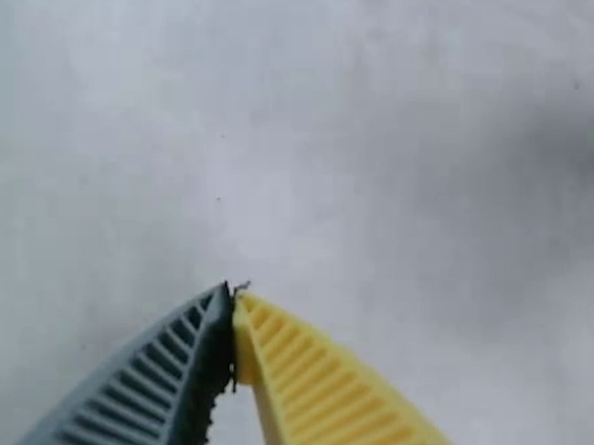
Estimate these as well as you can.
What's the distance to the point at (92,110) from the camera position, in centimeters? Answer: I'd estimate 17.4 cm.
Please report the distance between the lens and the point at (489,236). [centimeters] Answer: Around 17.3 cm.
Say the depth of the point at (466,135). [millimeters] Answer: Approximately 175 mm.
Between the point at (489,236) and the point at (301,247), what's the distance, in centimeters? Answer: That's roughly 5.3 cm.
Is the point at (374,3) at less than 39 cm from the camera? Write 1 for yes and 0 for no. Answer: 1
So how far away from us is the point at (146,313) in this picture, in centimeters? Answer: 16.8 cm.
